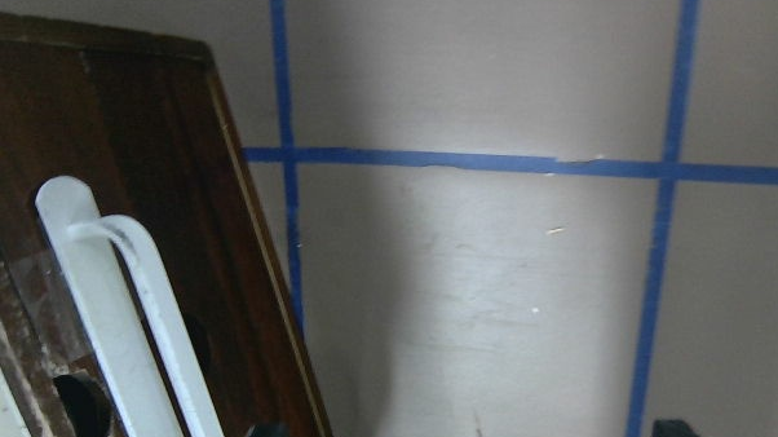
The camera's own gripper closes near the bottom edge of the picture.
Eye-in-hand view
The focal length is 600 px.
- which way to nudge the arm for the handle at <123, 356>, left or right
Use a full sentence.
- The handle at <123, 356> is positioned to the gripper's left.
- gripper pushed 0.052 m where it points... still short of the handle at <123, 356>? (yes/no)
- yes
